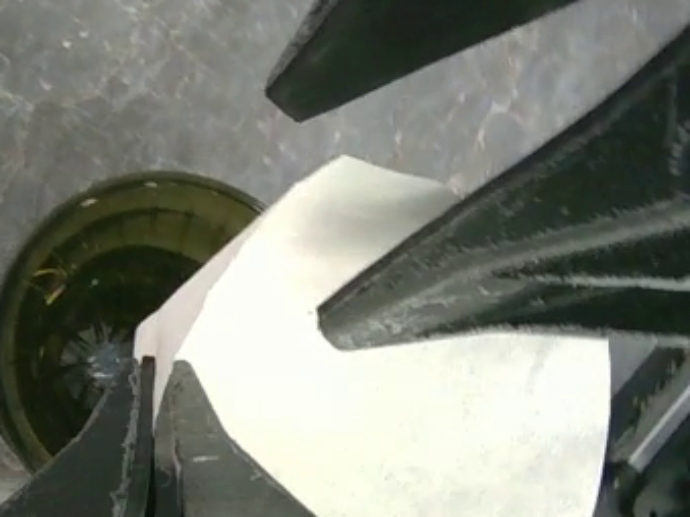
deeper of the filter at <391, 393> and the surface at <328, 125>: surface at <328, 125>
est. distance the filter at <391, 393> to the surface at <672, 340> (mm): 45
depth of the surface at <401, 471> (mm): 157
